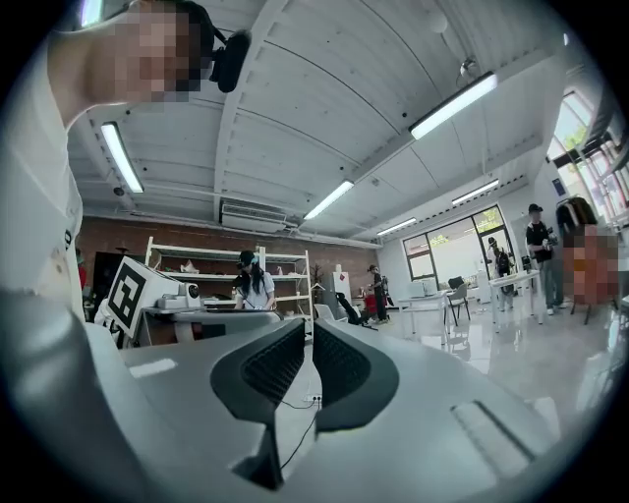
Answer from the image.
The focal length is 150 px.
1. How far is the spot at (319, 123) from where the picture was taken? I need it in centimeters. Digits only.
142.7
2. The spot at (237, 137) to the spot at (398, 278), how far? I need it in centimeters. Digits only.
609.8
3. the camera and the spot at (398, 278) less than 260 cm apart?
No
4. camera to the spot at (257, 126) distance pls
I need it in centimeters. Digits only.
136.3
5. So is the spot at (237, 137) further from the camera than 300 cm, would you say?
No
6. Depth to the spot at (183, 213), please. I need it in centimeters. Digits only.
265.7
